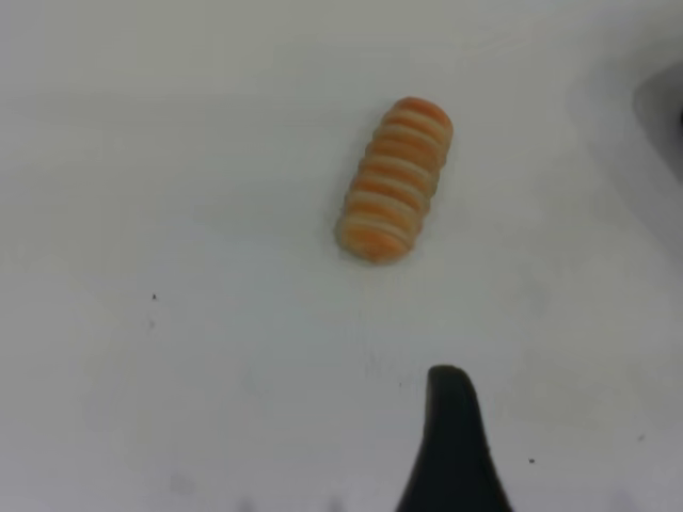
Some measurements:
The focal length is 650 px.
- How far back from the lens is the spot at pixel (421, 259) (millimeters)?
- 525 mm.
- How far back from the lens is the spot at pixel (120, 229) (millimeters)?
- 508 mm.
- How far back from the lens is the spot at pixel (38, 148) (millimeters)?
- 527 mm.
